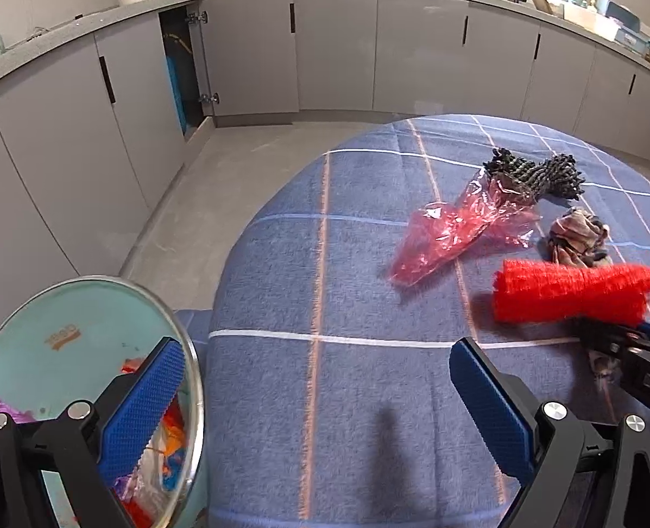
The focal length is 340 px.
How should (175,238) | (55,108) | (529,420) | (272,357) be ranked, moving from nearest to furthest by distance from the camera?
(529,420) < (272,357) < (55,108) < (175,238)

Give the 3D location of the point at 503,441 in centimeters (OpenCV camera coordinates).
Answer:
(4.7, 4.7, 7.0)

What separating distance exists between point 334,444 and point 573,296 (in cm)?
14.8

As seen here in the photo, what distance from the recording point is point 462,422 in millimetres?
138

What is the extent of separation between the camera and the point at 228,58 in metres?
1.35

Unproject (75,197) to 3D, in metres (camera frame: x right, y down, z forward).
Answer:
(-0.619, -0.157, 0.650)

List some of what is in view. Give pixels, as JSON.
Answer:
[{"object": "turquoise bin", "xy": [18, 337]}]

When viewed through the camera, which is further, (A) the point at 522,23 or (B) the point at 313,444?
(A) the point at 522,23

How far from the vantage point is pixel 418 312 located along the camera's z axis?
0.600ft

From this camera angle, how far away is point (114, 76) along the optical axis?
706 mm

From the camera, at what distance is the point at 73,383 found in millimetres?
248

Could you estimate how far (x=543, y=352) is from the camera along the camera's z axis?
16.4 cm

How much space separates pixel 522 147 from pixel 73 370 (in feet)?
1.74

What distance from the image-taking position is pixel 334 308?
0.591 ft

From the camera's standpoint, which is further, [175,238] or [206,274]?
[175,238]

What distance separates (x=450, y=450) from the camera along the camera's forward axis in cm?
12.9

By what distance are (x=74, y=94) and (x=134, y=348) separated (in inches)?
27.95

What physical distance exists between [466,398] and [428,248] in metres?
0.10
